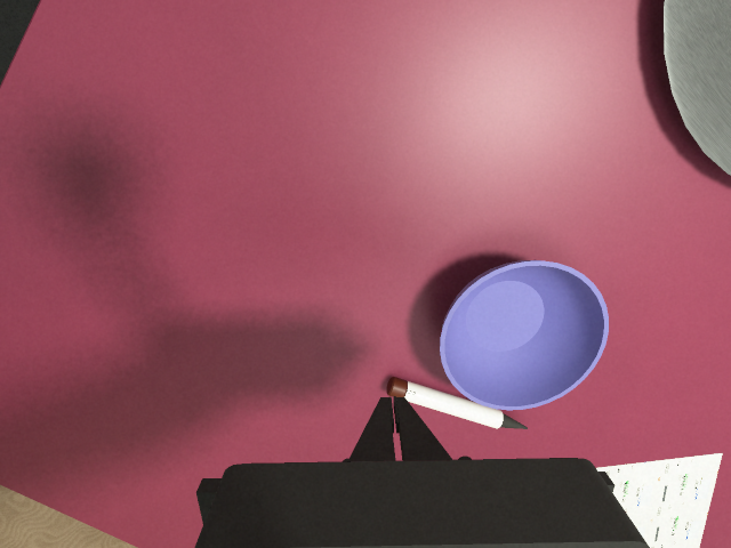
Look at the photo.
the bowl located at column 523, row 335 range from camera: 11 in
distance camera to the marker located at column 450, row 404: 11 in
pixel column 450, row 218 distance from lens: 10 in
